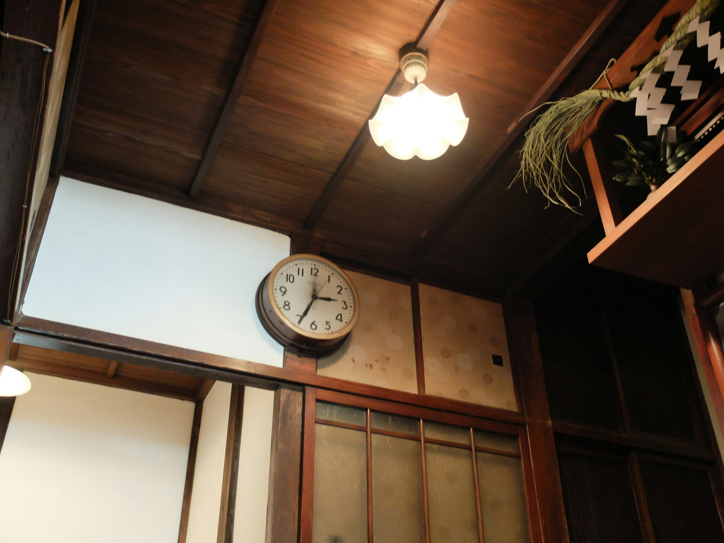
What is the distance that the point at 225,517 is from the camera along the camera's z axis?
13.6ft

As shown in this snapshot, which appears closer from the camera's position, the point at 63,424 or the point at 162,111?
the point at 162,111

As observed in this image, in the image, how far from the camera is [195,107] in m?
3.23

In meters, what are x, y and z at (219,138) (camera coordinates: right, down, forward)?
(-0.72, -0.67, 3.32)

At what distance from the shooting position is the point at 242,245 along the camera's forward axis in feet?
12.0

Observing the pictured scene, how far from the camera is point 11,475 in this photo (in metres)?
4.61

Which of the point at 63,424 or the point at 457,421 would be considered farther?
the point at 63,424

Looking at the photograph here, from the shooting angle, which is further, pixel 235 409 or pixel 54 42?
pixel 235 409

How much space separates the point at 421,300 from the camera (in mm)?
4008

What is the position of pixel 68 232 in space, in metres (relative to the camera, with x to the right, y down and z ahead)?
(-1.45, -0.20, 3.27)

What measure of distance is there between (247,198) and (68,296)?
43.9 inches

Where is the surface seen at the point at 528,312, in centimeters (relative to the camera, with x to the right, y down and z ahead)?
(108, 27, 427)

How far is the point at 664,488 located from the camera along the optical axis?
3.94 meters

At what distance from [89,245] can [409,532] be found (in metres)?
2.12

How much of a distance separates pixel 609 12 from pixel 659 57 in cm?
54

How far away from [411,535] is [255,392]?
152 cm

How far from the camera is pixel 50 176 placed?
3326 mm

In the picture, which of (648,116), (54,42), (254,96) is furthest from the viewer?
(254,96)

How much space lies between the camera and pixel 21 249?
2.12m

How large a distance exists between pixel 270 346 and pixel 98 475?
235 cm

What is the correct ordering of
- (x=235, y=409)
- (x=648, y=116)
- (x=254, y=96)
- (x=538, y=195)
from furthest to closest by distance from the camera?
(x=235, y=409) → (x=538, y=195) → (x=254, y=96) → (x=648, y=116)

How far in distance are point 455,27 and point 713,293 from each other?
5.09 ft

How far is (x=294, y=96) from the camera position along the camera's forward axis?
3.20 meters
